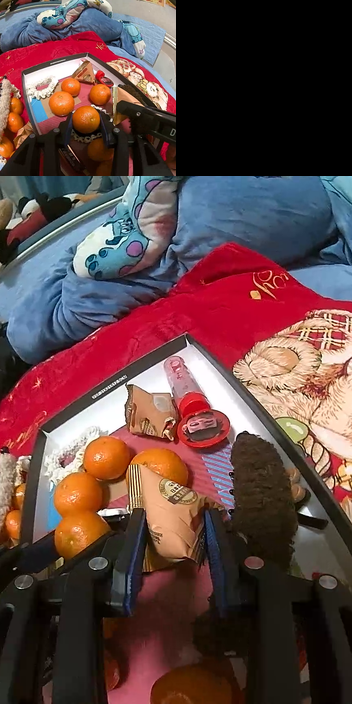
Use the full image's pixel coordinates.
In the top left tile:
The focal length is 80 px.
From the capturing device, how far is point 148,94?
0.693 feet

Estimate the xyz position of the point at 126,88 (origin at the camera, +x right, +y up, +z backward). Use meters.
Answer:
(0.079, 0.000, -0.157)

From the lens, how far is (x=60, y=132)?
7.0cm

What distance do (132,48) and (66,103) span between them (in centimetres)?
59.2

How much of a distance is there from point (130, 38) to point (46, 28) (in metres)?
0.571

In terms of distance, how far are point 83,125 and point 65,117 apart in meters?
0.052

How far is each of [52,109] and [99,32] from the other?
524mm

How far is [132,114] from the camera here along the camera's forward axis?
92 millimetres

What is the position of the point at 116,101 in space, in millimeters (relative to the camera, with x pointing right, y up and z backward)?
(43, -20, -121)

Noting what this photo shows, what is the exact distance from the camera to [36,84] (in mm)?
159

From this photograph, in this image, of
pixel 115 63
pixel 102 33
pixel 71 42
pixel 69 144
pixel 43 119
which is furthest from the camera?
pixel 102 33

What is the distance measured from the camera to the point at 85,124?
0.092 meters

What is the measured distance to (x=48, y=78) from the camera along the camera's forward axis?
181mm

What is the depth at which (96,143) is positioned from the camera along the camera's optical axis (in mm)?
84

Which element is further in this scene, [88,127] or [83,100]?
[83,100]

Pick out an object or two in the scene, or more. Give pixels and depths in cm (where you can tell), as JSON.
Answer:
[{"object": "black-rimmed box", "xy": [57, 62], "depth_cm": 21.5}, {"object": "mandarin", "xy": [86, 119], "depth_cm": 9.4}, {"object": "white lace scrunchie", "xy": [42, 88]}, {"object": "beige fuzzy hair clip", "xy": [0, 109]}, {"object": "red blanket", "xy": [45, 51], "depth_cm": 30.9}]

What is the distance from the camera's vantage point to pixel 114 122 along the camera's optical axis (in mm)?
118

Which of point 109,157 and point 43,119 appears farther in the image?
point 43,119
